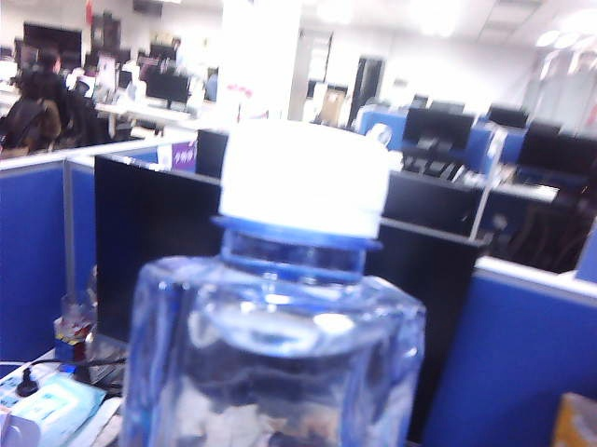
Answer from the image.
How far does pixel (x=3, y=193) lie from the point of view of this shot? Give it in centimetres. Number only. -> 77.9
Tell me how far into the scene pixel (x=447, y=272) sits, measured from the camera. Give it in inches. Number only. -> 23.9
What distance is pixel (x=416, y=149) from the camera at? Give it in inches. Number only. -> 94.9
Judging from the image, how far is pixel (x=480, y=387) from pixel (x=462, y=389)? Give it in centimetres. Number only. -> 3.2
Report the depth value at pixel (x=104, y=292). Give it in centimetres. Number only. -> 81.5
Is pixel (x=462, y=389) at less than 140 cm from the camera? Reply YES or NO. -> YES
